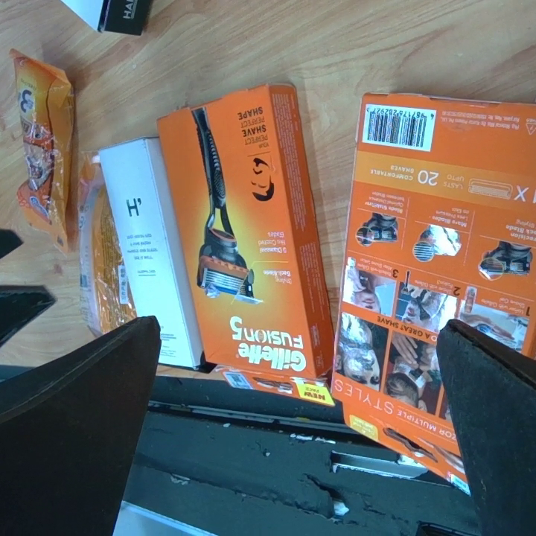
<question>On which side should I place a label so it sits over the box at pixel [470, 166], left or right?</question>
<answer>right</answer>
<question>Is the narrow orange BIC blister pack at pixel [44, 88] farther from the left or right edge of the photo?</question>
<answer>right</answer>
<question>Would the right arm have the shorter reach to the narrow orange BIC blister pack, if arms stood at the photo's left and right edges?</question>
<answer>no</answer>
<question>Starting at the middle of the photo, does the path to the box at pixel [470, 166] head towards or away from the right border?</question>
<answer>towards</answer>
